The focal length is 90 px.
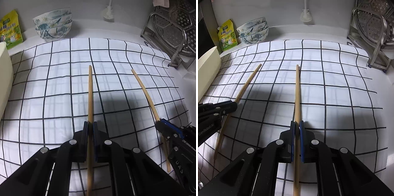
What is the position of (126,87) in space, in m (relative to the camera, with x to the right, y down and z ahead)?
(0.055, -0.020, 0.171)

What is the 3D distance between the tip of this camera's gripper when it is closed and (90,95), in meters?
0.047

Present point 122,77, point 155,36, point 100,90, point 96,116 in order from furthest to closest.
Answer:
point 155,36 > point 122,77 > point 100,90 > point 96,116

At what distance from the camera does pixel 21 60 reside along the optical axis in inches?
6.52

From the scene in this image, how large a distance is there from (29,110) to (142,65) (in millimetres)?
274

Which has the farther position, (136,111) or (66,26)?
(66,26)

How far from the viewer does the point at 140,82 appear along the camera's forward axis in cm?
18.2

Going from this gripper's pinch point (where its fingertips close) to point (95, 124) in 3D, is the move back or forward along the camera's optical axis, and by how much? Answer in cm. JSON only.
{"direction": "back", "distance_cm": 1.9}

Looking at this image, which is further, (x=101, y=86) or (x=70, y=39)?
(x=70, y=39)

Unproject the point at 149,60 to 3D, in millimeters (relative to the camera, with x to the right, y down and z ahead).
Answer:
(154, -113, 228)

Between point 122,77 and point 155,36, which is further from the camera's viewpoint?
point 155,36

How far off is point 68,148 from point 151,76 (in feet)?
0.747

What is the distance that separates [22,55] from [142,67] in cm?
32.0

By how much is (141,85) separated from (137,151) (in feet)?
0.484

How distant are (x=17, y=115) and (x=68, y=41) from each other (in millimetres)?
196

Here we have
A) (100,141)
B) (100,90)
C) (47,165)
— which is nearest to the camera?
(47,165)

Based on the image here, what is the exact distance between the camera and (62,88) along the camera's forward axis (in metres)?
0.149

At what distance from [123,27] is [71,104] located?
0.400 meters

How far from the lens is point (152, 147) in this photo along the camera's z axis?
123mm

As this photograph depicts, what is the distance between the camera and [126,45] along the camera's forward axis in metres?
0.206

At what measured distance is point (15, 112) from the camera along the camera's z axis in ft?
0.369

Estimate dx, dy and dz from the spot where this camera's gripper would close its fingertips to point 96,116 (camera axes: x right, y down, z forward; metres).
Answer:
(0.008, -0.011, 0.006)

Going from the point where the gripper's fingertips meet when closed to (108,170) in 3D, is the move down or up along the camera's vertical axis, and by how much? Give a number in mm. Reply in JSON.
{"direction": "down", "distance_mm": 62}

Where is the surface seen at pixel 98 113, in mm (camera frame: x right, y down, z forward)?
(0, 24, 138)

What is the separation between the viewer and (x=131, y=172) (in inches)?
2.03

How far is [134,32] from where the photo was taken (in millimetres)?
338

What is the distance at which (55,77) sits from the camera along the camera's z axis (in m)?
0.158
